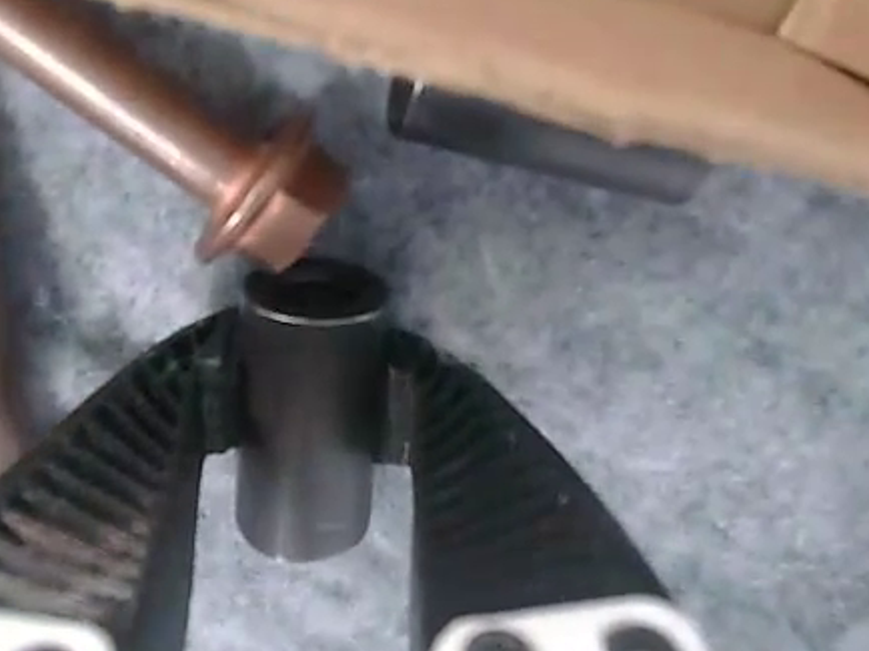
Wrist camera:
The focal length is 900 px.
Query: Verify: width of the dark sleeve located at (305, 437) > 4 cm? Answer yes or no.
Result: no
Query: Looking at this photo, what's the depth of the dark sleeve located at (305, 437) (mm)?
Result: 108 mm
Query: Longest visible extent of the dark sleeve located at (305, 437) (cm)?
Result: 3.9 cm
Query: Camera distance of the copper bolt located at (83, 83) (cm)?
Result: 9.2 cm
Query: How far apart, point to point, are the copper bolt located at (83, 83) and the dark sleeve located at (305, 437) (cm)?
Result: 4.9 cm
